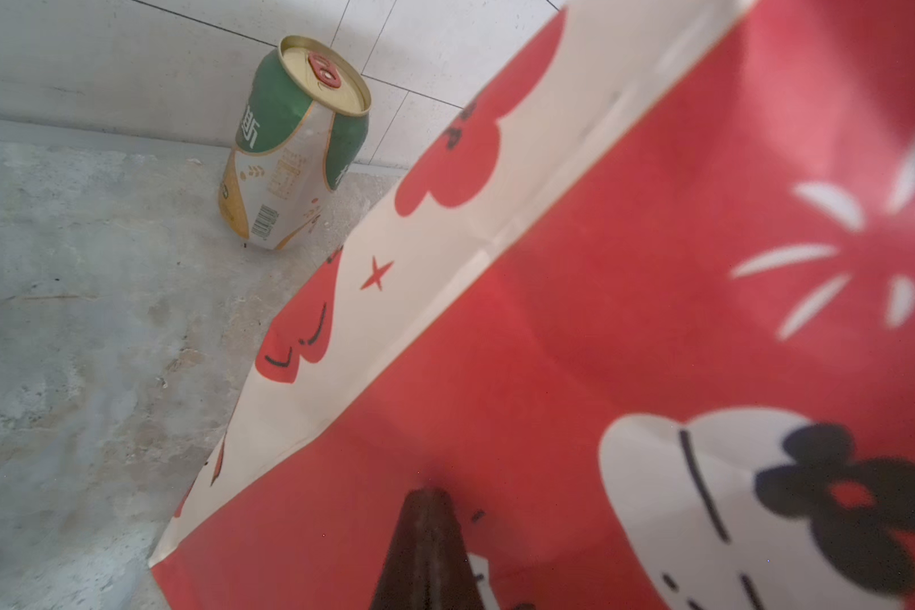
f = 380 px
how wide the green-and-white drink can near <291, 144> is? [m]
0.065 m
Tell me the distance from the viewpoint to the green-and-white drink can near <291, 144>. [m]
0.204 m
